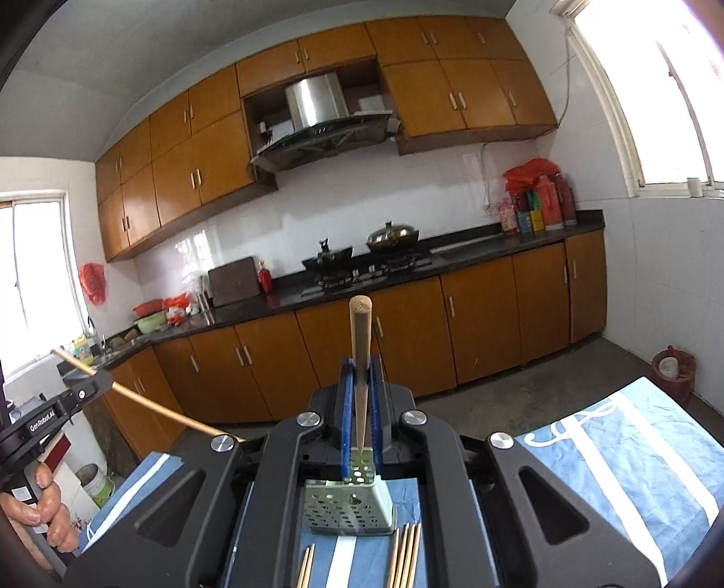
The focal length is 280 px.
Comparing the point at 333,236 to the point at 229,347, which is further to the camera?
the point at 333,236

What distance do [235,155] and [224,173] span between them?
0.430ft

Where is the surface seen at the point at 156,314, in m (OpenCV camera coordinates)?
(-1.671, 0.169, 1.830)

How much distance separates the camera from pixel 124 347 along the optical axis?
1441mm

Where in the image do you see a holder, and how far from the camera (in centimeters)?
[349, 507], 26.7 centimeters

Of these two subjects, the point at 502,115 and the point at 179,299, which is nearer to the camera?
the point at 502,115

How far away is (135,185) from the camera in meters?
1.49

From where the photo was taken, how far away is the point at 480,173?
5.733ft

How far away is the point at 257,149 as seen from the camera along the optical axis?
154.0 centimetres

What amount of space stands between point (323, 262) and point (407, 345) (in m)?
0.63

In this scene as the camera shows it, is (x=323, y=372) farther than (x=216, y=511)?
Yes

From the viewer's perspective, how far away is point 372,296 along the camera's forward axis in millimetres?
1390

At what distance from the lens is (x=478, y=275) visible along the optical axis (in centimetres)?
134.1

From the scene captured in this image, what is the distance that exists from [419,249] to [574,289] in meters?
1.08

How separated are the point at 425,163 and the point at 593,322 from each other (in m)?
1.58

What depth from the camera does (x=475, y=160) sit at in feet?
5.67

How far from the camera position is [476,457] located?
6.6cm

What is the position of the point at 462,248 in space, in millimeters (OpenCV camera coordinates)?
(628, -283, 1656)
